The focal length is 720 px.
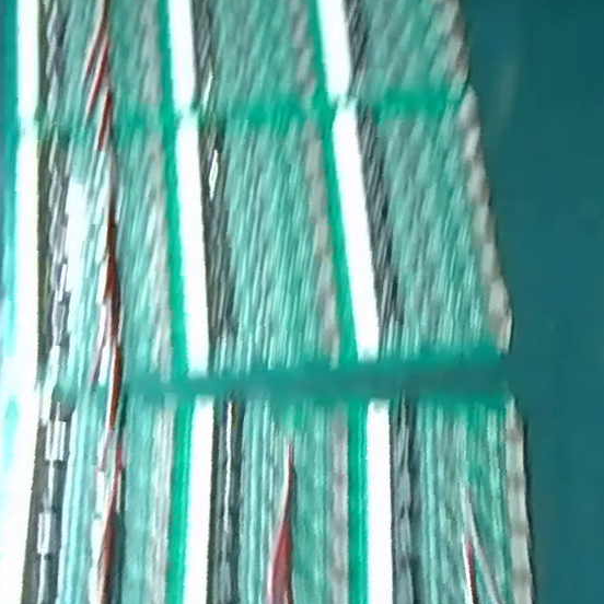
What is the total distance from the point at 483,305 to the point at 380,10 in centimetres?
13.4

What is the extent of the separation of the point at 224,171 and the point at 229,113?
0.026 metres

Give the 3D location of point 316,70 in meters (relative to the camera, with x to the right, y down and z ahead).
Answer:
(0.006, -0.096, 0.298)

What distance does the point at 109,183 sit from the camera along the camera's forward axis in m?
0.285

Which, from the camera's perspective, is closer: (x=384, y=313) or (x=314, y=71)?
(x=384, y=313)

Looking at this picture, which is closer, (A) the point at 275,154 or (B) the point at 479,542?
(B) the point at 479,542

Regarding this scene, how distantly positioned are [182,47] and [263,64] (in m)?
0.034

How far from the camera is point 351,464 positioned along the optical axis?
10.37 inches

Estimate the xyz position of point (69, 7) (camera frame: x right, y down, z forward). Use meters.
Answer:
(-0.098, -0.125, 0.302)

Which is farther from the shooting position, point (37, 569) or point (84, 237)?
point (84, 237)

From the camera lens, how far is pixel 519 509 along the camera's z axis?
26.0 centimetres

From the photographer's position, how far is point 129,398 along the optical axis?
26.8 cm

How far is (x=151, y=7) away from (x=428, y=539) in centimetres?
24.0

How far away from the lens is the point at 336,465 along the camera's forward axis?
10.34 inches

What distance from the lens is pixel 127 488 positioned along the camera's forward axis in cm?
26.0

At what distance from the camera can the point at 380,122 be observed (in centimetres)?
29.1

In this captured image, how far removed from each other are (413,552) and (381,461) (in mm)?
33

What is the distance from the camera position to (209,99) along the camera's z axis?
0.965 feet

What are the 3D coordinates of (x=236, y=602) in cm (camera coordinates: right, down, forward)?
(-2.2, 10.3, 25.0)

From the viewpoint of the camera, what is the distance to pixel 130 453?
0.263 meters
